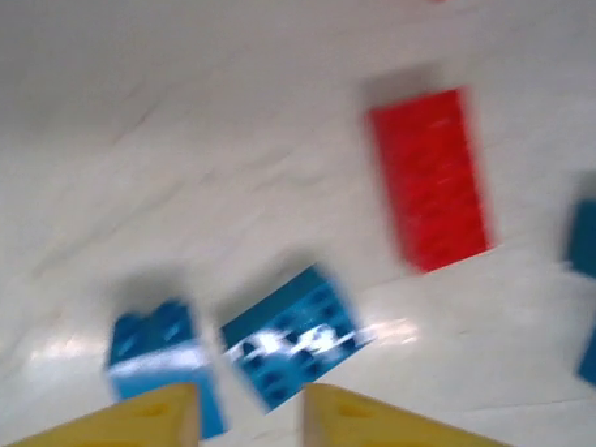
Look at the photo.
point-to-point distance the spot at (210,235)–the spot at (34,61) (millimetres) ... 86
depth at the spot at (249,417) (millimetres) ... 212
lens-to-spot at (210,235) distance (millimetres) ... 192
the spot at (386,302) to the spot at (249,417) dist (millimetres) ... 74
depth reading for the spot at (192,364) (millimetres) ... 166
